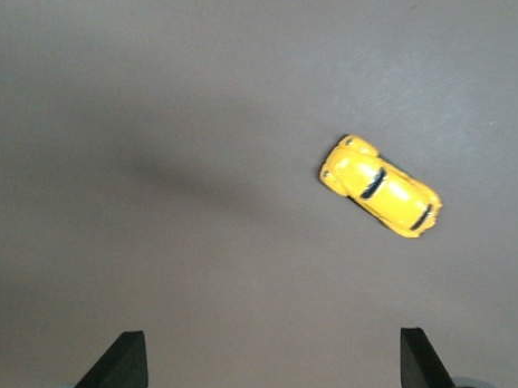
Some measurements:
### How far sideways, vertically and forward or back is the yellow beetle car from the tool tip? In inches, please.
right 2.1 in, up 1.7 in and forward 6.9 in

